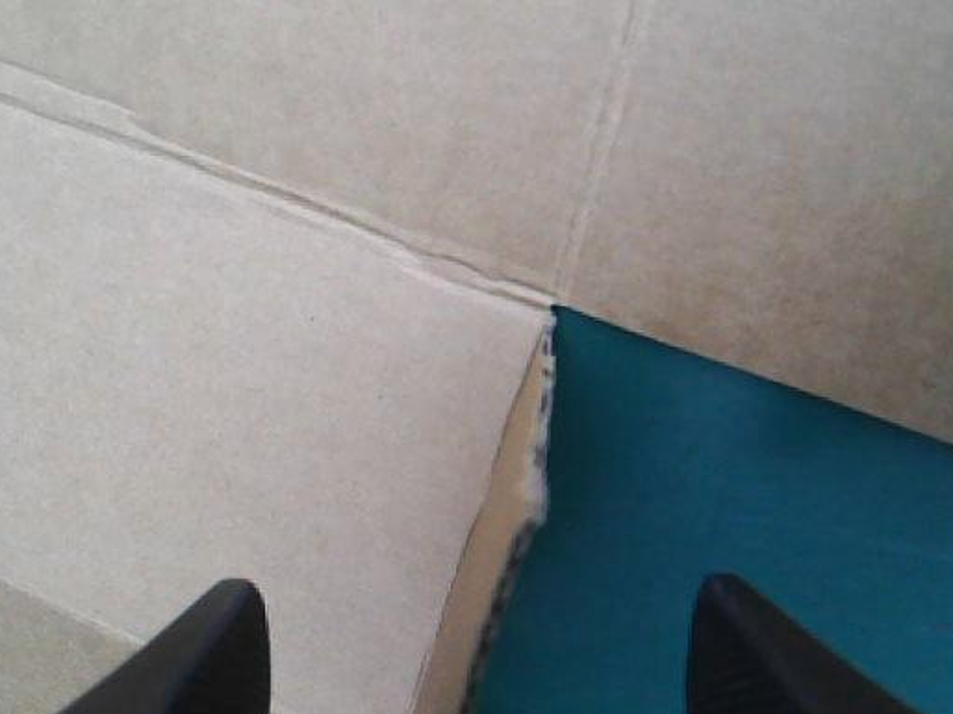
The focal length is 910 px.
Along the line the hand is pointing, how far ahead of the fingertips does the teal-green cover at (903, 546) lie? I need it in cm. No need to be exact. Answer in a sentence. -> The teal-green cover lies ahead of the gripper tips, along the gripper axis, by 3 centimetres.
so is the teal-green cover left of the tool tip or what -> no
